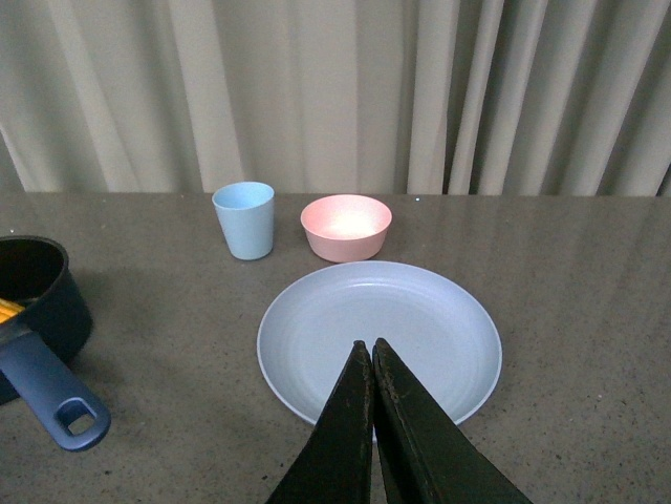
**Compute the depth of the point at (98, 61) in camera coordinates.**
60.8 cm

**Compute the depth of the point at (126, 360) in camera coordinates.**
40.8 cm

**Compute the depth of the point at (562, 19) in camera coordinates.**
55.3 cm

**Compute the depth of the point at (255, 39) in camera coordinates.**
60.6 cm

